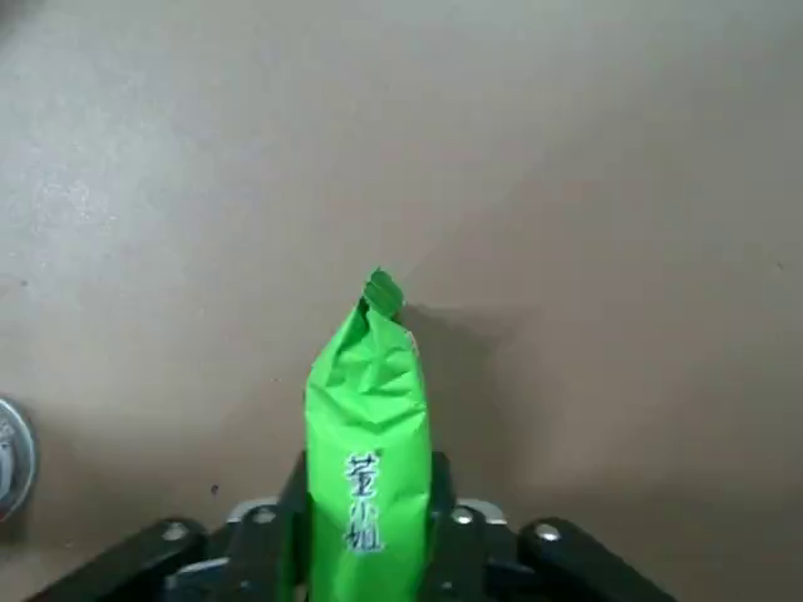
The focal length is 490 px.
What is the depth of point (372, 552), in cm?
11.9
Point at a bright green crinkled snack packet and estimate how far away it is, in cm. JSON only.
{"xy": [369, 450], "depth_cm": 12.2}
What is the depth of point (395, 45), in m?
0.179
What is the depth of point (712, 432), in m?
0.177
